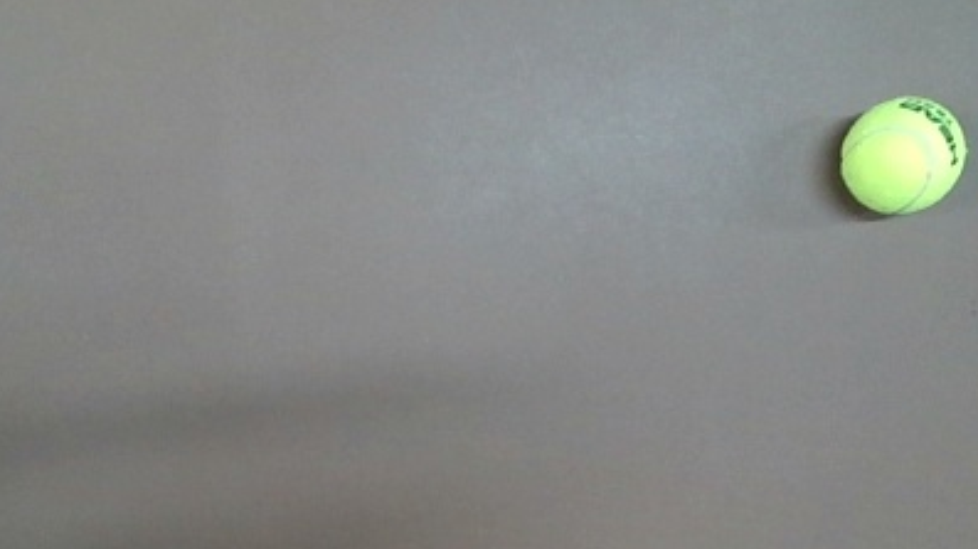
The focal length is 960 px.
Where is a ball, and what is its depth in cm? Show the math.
Pixel: (902, 153)
Opposite edges: (904, 97), (904, 212)
Apparent span = 212 - 97 = 115 px
Physical span ≈ 6.5 cm
Depth = focal length * physical span / apparent span = 960 * 6.5 / 115 = 54.3 cm
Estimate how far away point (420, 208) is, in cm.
60.9
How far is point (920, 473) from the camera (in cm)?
62.8
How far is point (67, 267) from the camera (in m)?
0.625
